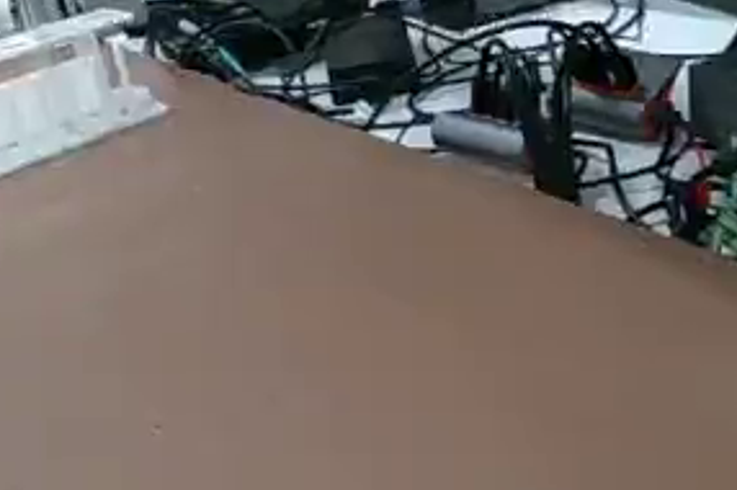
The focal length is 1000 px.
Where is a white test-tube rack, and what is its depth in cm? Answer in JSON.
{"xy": [27, 99], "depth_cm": 91.6}
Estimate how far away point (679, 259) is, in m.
0.546
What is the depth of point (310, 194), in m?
0.720
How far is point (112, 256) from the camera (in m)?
0.690
